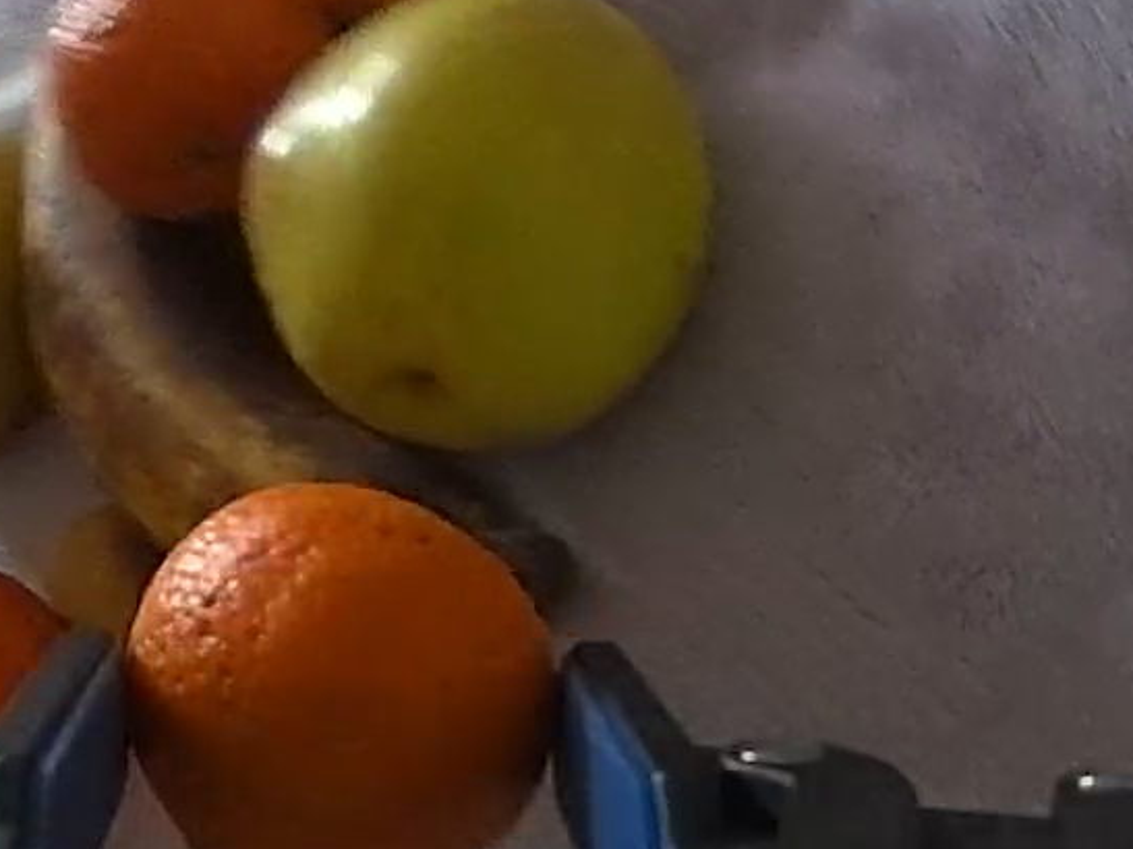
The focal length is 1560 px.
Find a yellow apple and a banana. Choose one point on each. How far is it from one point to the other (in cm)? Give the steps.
Yellow apple: at (477, 199), depth ~ 19.8 cm
Banana: at (166, 367), depth ~ 24.8 cm
Offset in the image plane ~ 5.1 cm
Depth offset = 24.8 - 19.8 = 5.0 cm
Total distance = sqrt(offset in the image plane**2 + depth offset**2) = sqrt(5.1**2 + 5.0**2) = 7.1 cm
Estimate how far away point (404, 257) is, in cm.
20.0
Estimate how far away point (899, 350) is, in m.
0.204
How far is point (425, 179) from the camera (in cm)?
19.9
